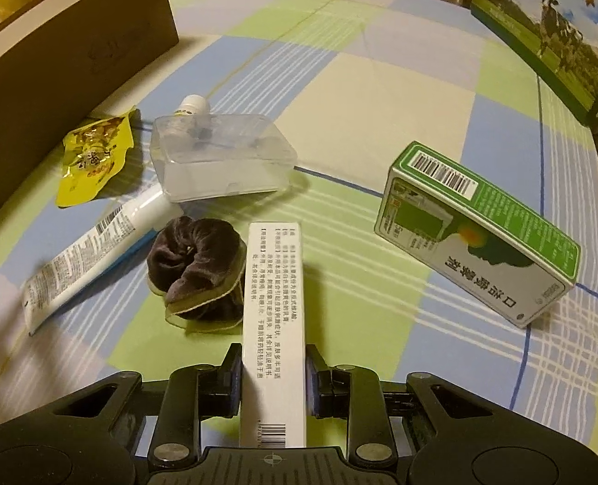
What's the camera depth reading for pixel 523,229?

14.6 centimeters

Estimate the real-world distance between pixel 523,229 and pixel 118,228.

22.7 centimeters

Which is farther out, pixel 320,186 or pixel 201,338?

pixel 320,186

Measure pixel 406,362 to pixel 201,338, straight line.

11.1 centimeters

What distance is pixel 406,362 from the camera at?

16.8 centimeters

What's the z-distance of pixel 0,383 from the camera?

15.5 centimeters

